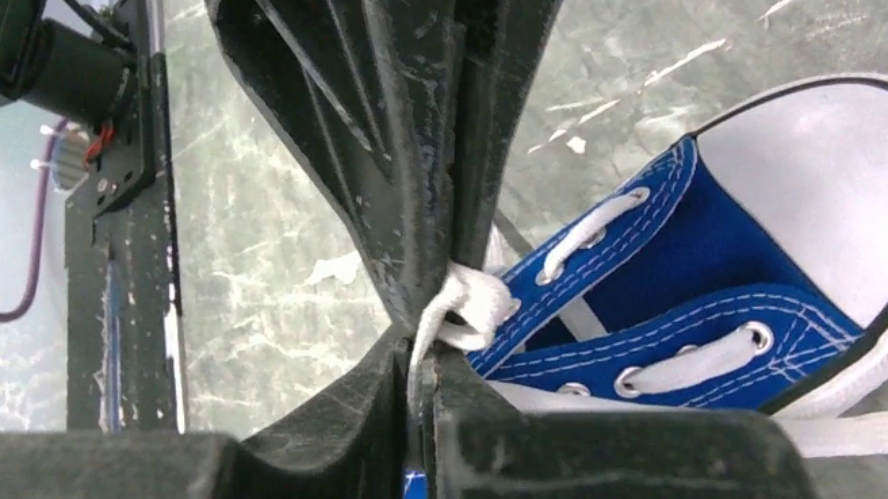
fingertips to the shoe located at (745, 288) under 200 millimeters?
yes
